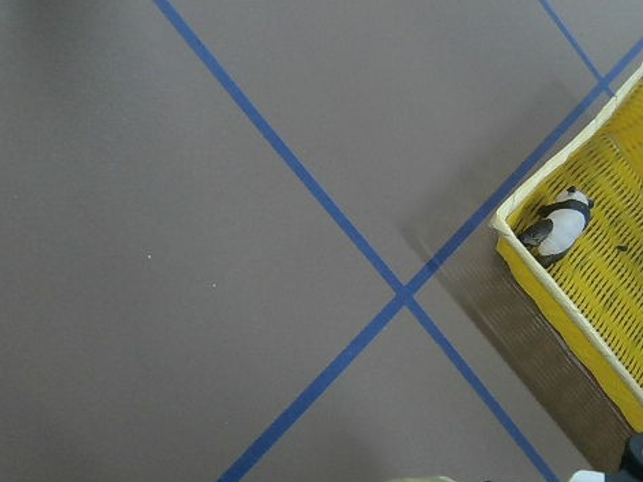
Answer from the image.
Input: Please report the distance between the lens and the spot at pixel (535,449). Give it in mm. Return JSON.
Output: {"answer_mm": 486}
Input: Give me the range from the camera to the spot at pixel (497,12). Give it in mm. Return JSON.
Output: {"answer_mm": 642}
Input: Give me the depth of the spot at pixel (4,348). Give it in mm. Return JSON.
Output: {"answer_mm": 348}
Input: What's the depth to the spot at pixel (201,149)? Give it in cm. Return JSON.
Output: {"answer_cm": 44.0}
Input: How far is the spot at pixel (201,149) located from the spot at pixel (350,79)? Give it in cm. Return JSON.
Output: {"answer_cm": 15.0}
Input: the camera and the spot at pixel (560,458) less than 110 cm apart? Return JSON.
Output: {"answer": true}
